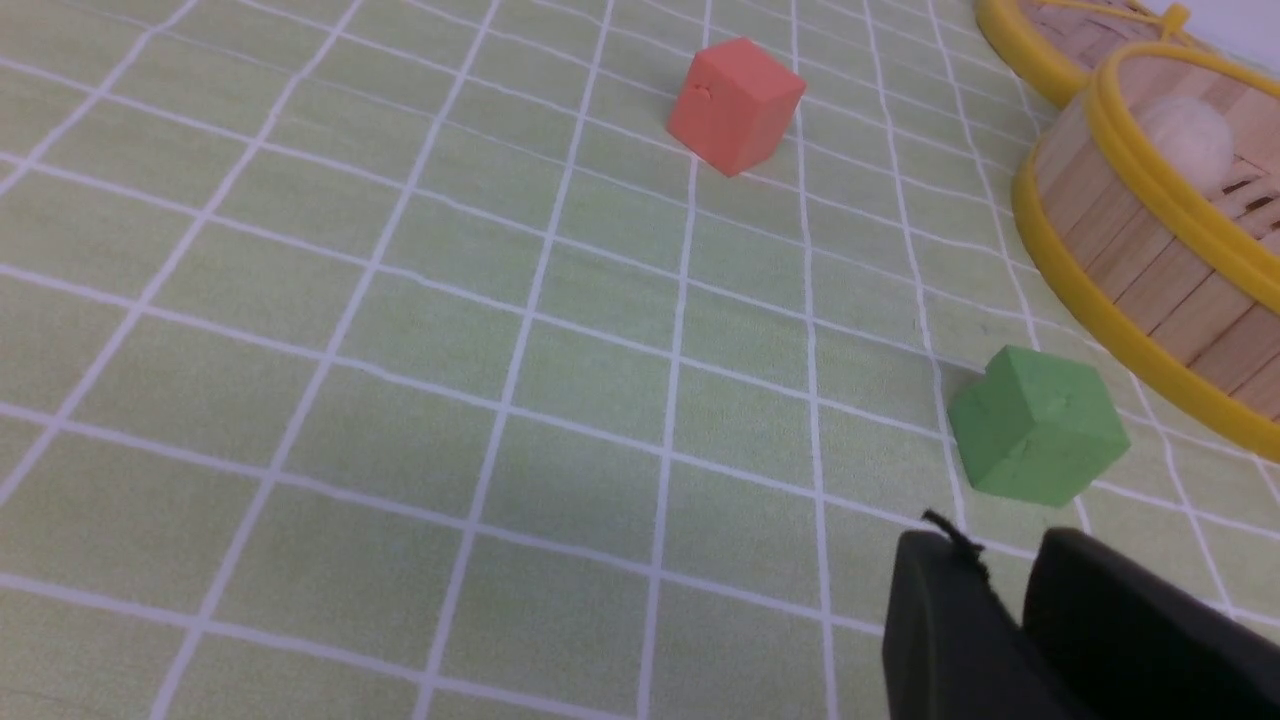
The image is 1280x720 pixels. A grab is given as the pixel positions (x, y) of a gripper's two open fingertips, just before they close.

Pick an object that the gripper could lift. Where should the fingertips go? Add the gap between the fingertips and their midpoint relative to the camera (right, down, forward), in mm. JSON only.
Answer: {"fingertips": [[676, 88], [779, 168]], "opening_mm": 57, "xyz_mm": [34, -100, 371]}

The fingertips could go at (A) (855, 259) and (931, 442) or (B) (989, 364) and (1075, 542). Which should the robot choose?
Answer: B

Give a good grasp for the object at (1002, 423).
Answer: [[947, 343], [1069, 554]]

